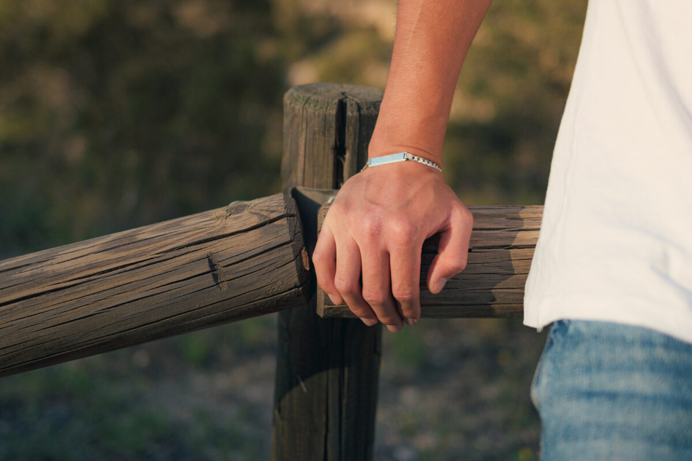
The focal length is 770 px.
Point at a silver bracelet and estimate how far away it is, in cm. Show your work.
Pixel: (400, 159)
Endpoints: (368, 159), (439, 165)
Size in the image = √((439 - 368)² + (165 - 159)²) = 71 px
Actual size ≈ 6.0 cm
Distance = focal length × actual size / size in the image = 770 × 6.0 / 71 = 65.1 cm
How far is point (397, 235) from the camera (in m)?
0.598
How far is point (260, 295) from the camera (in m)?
0.698
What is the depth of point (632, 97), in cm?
52.4
